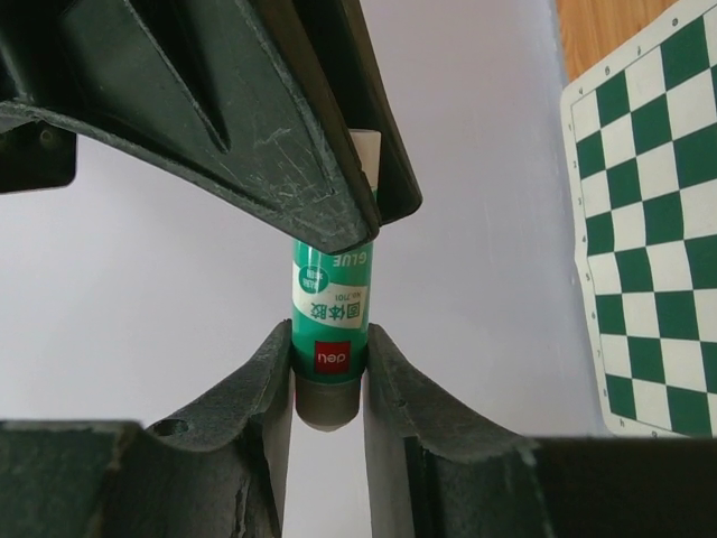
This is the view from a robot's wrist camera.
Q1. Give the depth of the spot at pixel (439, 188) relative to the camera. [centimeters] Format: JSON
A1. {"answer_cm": 49.0}

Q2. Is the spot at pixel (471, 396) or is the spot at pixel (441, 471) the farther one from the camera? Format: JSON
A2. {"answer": "spot at pixel (471, 396)"}

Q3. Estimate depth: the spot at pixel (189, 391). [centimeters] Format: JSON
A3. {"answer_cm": 43.5}

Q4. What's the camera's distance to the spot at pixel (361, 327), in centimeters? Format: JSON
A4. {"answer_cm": 11.9}

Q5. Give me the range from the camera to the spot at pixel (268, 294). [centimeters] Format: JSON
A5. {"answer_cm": 45.4}

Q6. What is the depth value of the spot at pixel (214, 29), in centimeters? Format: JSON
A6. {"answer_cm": 9.2}

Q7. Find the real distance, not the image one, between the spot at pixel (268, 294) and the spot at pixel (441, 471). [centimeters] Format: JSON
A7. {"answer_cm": 41.5}

